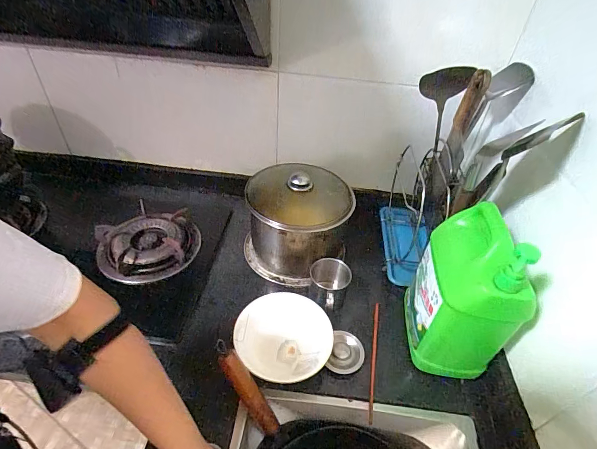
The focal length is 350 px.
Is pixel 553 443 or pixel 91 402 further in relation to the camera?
pixel 91 402

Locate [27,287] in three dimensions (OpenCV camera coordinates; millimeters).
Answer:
(-252, 58, 322)

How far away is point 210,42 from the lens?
2.171 feet

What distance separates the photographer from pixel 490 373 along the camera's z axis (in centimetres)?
60.3

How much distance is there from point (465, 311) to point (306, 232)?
0.30 metres

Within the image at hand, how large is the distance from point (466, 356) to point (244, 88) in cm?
70.0

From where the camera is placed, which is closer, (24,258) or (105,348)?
(24,258)

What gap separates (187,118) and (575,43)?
0.88 metres

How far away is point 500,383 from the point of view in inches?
23.18

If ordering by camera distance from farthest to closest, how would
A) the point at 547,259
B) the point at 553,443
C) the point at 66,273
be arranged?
1. the point at 547,259
2. the point at 553,443
3. the point at 66,273

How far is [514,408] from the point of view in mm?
557

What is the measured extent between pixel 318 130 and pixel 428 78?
1.285ft

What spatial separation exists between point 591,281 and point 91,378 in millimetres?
705

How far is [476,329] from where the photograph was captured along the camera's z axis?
530 millimetres

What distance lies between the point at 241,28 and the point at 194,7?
0.08m

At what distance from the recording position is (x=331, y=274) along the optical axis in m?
0.75

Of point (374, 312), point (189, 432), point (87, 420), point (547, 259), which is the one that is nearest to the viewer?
point (189, 432)

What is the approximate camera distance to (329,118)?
904 millimetres

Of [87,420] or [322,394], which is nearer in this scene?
[322,394]

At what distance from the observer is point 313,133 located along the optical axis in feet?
3.23

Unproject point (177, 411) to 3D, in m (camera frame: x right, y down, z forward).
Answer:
(-0.138, 0.212, 0.394)

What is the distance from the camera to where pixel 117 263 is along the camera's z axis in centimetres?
74.2

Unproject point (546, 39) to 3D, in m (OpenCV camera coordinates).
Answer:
(0.489, -0.364, 0.682)
